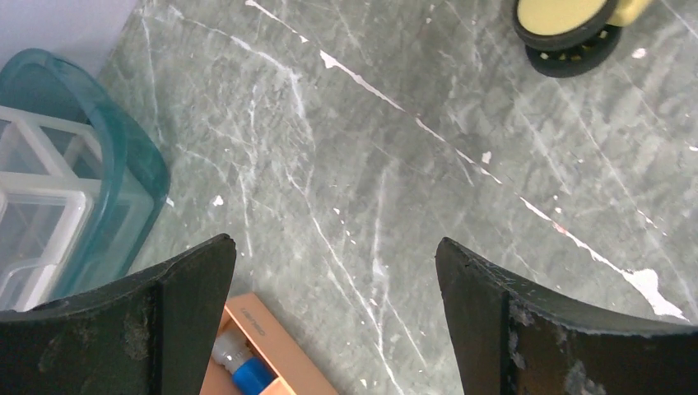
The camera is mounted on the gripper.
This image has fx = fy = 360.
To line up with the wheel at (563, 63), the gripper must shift right.
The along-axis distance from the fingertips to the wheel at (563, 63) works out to 13 centimetres.
